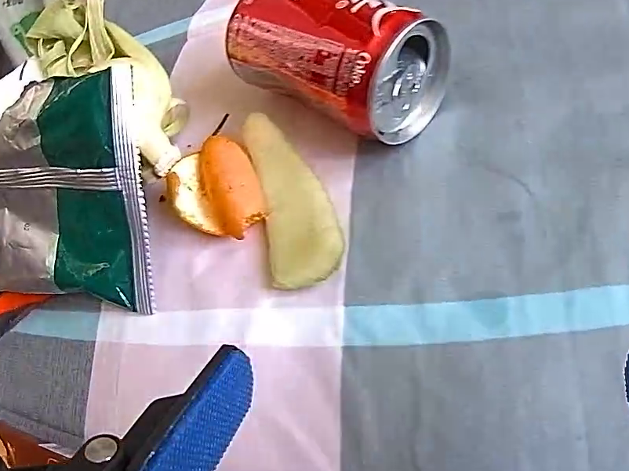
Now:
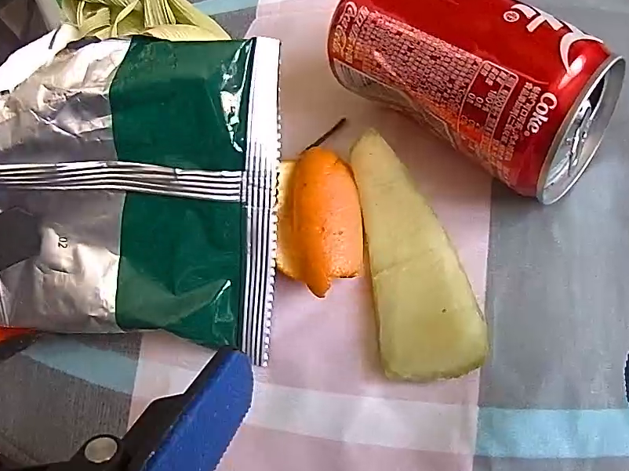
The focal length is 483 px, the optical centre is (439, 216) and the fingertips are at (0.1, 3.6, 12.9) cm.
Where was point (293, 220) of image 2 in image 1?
[204, 188]
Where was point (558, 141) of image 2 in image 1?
[376, 89]
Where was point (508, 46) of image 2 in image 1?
[337, 26]
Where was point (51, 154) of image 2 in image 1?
[14, 164]
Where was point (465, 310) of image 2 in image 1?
[326, 230]
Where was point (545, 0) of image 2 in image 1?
out of view
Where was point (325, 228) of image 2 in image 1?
[231, 188]
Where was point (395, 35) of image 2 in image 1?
[266, 33]
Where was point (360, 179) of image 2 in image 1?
[251, 149]
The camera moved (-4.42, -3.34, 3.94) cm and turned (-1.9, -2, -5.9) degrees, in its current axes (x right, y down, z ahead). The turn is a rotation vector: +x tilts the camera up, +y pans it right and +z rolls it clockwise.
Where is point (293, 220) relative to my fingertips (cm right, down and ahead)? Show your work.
In image 1: (204, 188)
Lens distortion: too large to triangulate
Estimated depth ~ 15.5 cm
Right of the camera ~ -4.9 cm
Down from the camera ~ 0.1 cm
From the fingertips = (right, down, depth) - fingertips = (-4.9, 0.1, 15.5) - (0.1, 3.6, 12.9) = (-5.0, -3.5, 2.6) cm
Between the fingers? no
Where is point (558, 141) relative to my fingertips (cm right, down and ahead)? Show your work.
In image 1: (376, 89)
Lens distortion: small
With the camera's turn undone = (376, 89) rotated by (1.9, 2, 5.9) degrees = (407, 67)
Parallax in x = 407 - 558 = -151 px
Pixels from centre = 407 - 439 = -32 px
Depth = (focal length * move right - pixels from centre * move ahead) / parallax = (483 * (-4.42) - (-32) * 3.94) / (-151) = (-2134.86 - (-126.08)) / (-151) = -2008.78 / (-151) = 13.3 cm
Right of the camera ~ 3.4 cm
Down from the camera ~ -2.1 cm
From the fingertips = (right, down, depth) - fingertips = (3.4, -2.1, 13.3) - (0.1, 3.6, 12.9) = (3.3, -5.7, 0.4) cm
Between the fingers? no
